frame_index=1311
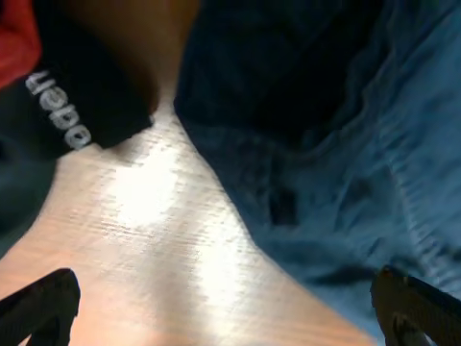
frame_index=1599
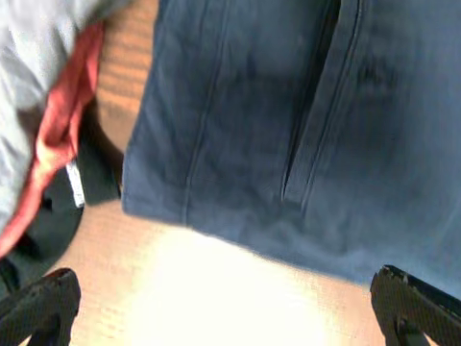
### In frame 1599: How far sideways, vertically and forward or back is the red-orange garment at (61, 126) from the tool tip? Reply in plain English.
Getting the fingertips onto the red-orange garment at (61, 126) requires moving 99 mm to the left, 15 mm up and 111 mm forward.

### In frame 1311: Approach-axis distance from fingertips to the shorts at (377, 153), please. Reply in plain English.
Ignoring sideways offset, the shorts at (377, 153) are ahead of the fingertips along the approach axis by 59 mm.

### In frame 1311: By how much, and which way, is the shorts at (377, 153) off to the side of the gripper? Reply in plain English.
The lateral offset of the shorts at (377, 153) from the gripper fingertips is 69 mm to the right.

